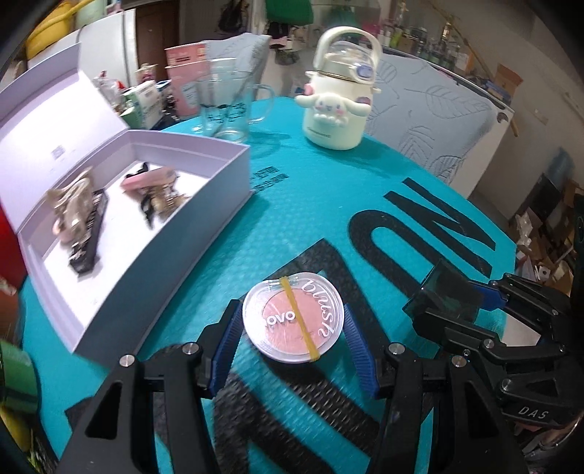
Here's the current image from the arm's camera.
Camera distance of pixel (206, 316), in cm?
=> 15.2
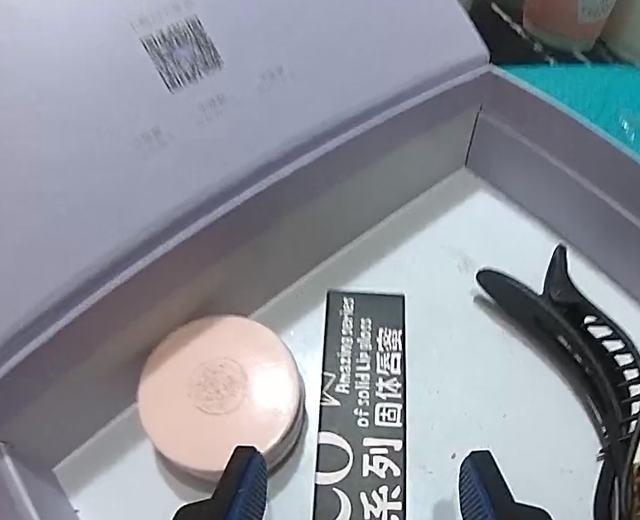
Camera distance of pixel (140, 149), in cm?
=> 12.9
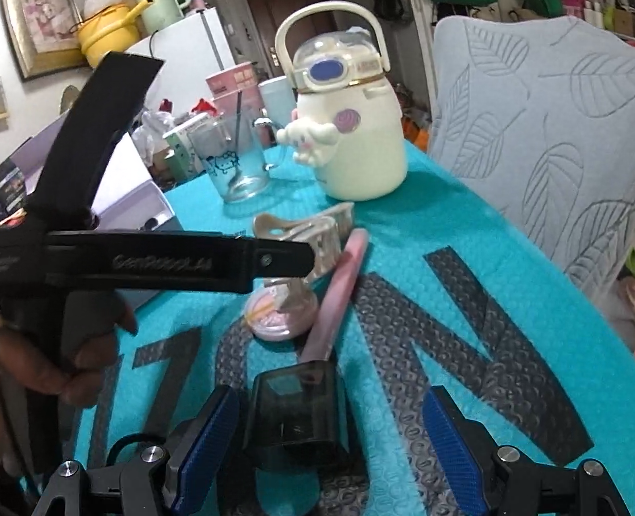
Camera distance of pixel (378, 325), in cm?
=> 18.9
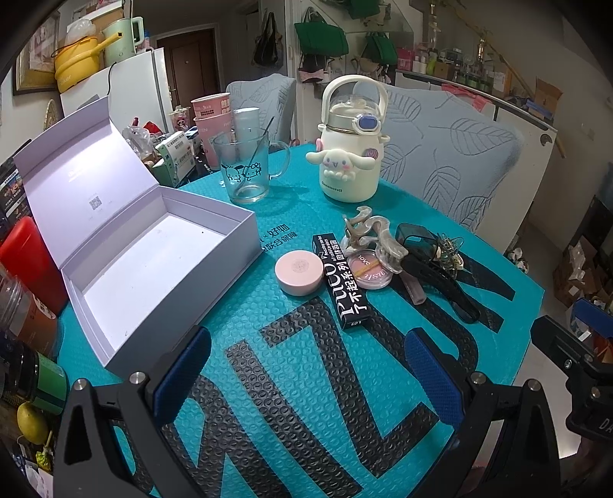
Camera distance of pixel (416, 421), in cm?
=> 14.5
